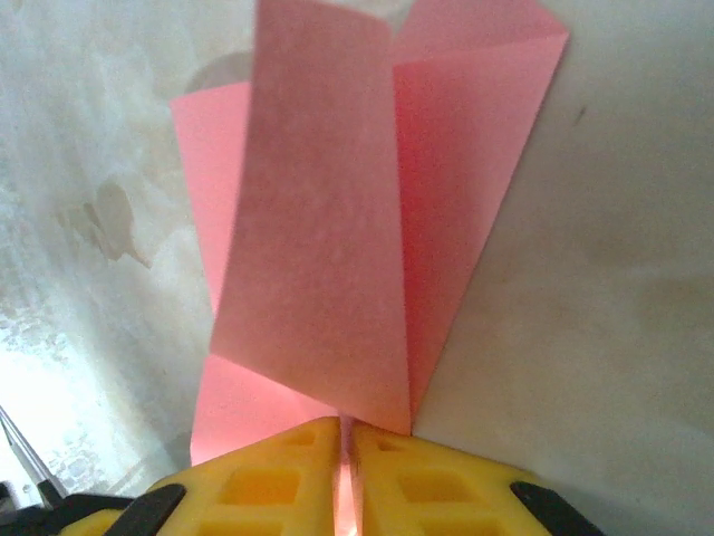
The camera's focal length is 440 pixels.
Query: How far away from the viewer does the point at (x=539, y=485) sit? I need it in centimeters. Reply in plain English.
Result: The range from the camera to the point at (x=539, y=485) is 6 cm.
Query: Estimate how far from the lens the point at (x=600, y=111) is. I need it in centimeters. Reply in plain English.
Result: From the viewpoint of this photo, the point at (x=600, y=111) is 5 cm away.
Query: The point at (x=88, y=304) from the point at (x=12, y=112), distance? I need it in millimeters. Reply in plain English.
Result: The actual distance between the point at (x=88, y=304) and the point at (x=12, y=112) is close to 84 mm.
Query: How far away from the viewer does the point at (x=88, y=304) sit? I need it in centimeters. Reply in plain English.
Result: The point at (x=88, y=304) has a depth from the camera of 19 cm.
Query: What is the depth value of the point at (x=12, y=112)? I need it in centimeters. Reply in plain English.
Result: Relative to the camera, the point at (x=12, y=112) sits at a depth of 18 cm.
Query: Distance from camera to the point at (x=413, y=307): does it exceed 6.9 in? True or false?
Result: False
